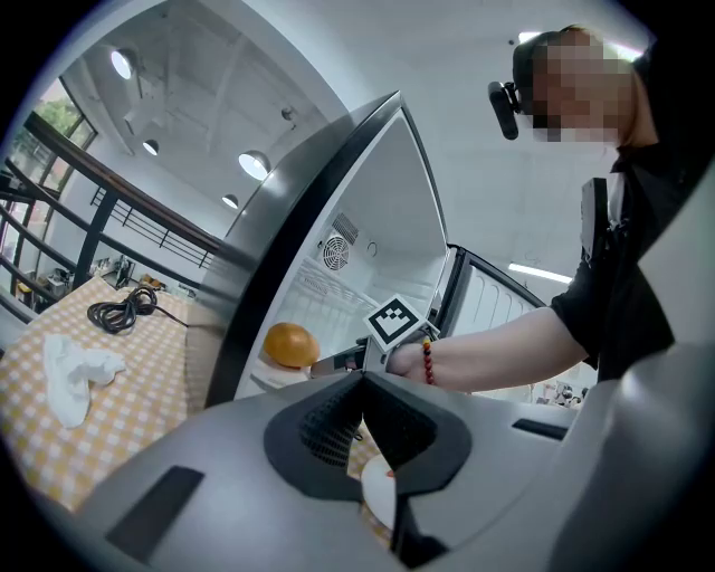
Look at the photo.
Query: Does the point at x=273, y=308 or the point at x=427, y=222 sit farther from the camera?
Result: Between the point at x=273, y=308 and the point at x=427, y=222, the greater distance from the camera belongs to the point at x=427, y=222.
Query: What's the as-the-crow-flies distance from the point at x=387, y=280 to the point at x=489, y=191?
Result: The real-world distance between the point at x=387, y=280 and the point at x=489, y=191 is approximately 309.1 centimetres.
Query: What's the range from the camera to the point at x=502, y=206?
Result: The camera sees the point at x=502, y=206 at a depth of 226.3 centimetres.
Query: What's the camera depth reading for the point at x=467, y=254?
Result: The point at x=467, y=254 is at a depth of 41.9 centimetres.
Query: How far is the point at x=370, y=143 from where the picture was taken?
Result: The z-distance from the camera to the point at x=370, y=143 is 14.6 centimetres.
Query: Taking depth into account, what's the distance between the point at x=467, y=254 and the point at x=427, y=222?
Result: The point at x=427, y=222 lies at a distance from the point at x=467, y=254 of about 16.1 centimetres.
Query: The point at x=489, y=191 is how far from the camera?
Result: Measured from the camera, the point at x=489, y=191 is 217.1 centimetres away.
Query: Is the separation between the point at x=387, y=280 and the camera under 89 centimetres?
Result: yes
